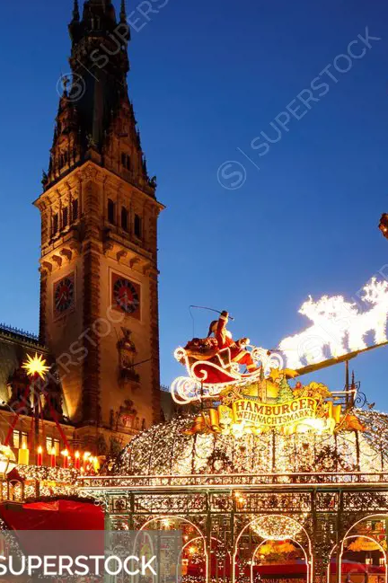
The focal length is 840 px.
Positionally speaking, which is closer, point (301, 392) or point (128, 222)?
point (301, 392)

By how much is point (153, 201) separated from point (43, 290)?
11.2 meters

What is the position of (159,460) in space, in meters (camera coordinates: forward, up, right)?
(16.30, -3.28, -0.67)

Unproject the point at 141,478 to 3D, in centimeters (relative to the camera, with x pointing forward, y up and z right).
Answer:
(1580, -352, -99)

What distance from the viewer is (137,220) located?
214ft

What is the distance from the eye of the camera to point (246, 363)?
683 inches

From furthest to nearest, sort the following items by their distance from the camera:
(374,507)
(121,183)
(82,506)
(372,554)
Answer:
1. (121,183)
2. (372,554)
3. (82,506)
4. (374,507)

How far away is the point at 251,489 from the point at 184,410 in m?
58.1

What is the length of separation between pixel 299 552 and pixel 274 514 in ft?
55.7

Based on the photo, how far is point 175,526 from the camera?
22.4 meters

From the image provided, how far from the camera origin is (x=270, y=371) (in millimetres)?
16750

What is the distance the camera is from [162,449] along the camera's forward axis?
54.0ft

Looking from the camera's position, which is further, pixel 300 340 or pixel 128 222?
pixel 128 222

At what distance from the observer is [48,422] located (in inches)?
2115

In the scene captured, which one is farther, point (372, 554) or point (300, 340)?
point (372, 554)

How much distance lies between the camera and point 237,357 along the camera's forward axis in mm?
17398

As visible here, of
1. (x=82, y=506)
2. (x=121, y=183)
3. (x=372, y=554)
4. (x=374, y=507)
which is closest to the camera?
(x=374, y=507)

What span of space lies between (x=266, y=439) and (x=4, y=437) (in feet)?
127

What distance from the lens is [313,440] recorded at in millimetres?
15469

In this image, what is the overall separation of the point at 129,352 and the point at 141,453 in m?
43.3

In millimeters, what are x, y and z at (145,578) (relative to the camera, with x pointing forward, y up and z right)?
(17747, -6052, -1011)

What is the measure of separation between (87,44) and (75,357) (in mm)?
27735

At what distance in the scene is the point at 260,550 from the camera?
31.4 m
